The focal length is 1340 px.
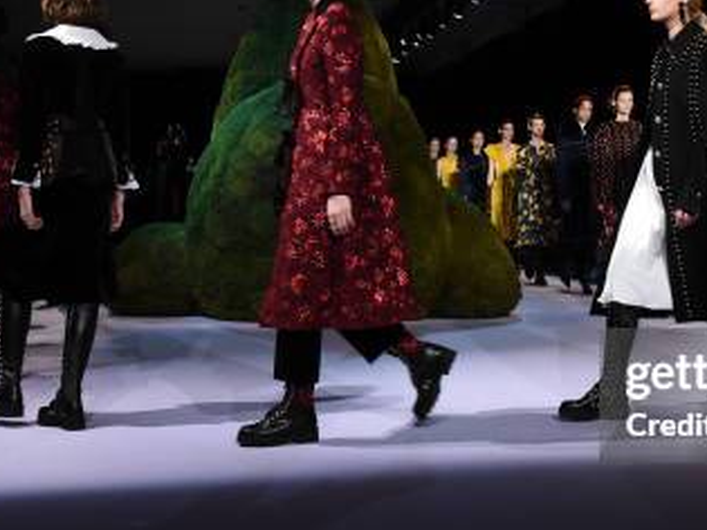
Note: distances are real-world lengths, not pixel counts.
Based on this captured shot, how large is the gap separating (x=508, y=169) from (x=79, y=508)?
32.7 feet

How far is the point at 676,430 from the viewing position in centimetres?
432

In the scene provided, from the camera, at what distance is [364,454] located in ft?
12.9

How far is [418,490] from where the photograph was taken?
3.43 m

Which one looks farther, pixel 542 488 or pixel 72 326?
pixel 72 326

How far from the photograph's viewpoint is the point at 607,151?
9425mm

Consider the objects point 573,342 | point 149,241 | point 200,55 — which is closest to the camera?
point 573,342

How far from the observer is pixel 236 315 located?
8.31 m

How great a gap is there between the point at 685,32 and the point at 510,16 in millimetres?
15771

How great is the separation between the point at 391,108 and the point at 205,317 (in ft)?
6.46

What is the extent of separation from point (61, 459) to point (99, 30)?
149 centimetres

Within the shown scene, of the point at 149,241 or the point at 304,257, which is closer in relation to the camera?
the point at 304,257

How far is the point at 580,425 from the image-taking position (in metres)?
4.40

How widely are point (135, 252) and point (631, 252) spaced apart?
534cm

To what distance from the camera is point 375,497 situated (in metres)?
3.35

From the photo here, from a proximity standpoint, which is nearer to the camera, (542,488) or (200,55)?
(542,488)

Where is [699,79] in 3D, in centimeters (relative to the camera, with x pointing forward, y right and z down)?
(404, 106, -57)

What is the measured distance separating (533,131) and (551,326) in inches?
152

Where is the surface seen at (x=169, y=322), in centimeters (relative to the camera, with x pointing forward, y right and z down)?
(855, -114, 36)

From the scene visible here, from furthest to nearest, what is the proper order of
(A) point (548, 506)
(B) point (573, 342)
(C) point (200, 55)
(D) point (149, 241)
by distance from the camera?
(C) point (200, 55), (D) point (149, 241), (B) point (573, 342), (A) point (548, 506)

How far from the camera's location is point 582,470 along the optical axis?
3648 millimetres

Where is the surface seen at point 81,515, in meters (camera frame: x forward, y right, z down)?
(3.22, -0.63, 0.58)

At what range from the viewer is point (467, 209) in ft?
28.1
